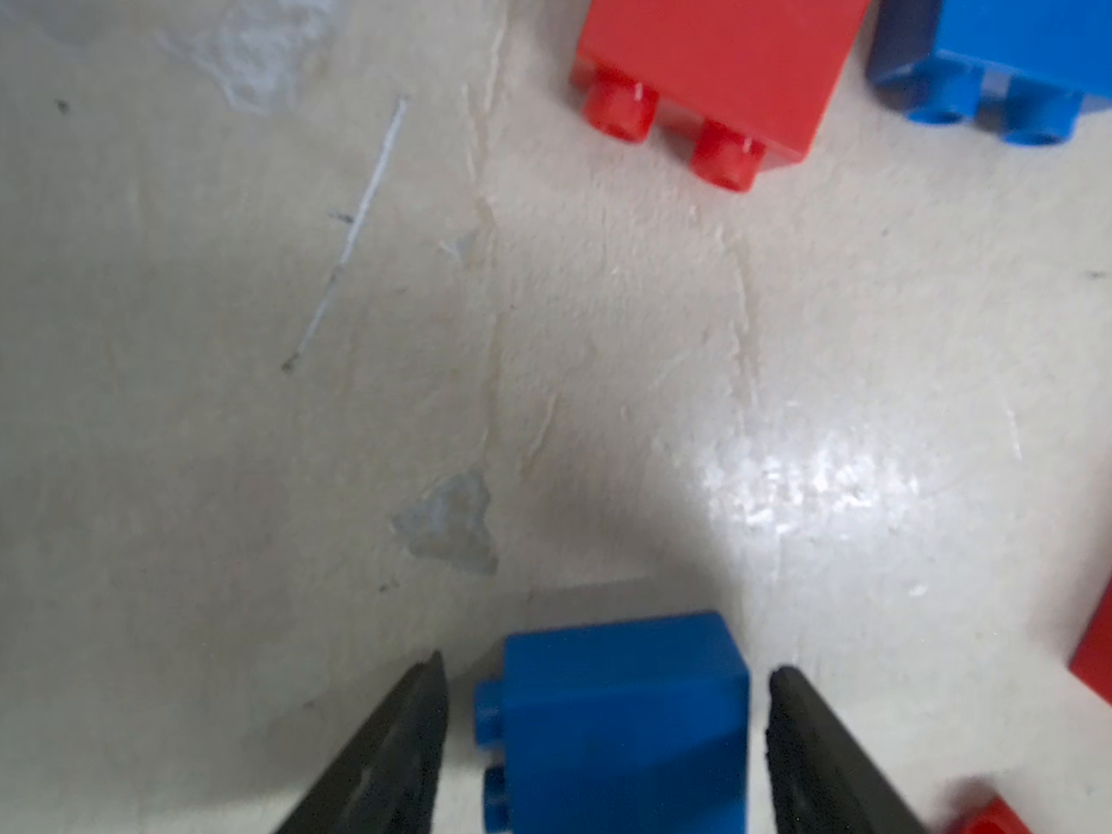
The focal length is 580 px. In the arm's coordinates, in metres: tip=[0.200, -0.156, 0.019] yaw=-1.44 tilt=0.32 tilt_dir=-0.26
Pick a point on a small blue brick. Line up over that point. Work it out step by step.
Small blue brick: at (621, 743)
Where the gripper would land: (604, 707)
Error right in the picture ≈ 0.002 m
Error up in the picture ≈ -0.002 m
Picture right, in the arm's axes = (cos(yaw), sin(yaw)) = (cos(-1.44), sin(-1.44)) = (0.130, -0.991)
Picture up, in the arm's axes = (-sin(yaw), cos(yaw)) = (0.991, 0.130)
Move = error right · picture right + error up · picture up = 0.002 · (0.130, -0.991) + (-0.002) · (0.991, 0.130) = (-0.002, -0.002) m
Target = tip + move = (0.200, -0.156) + (-0.002, -0.002) = (0.198, -0.158) m
Length of the move = √((-0.002)² + (-0.002)²) = 0.003 m
Already lined up (within 0.02 m)? 0.003 < 0.02, so yes
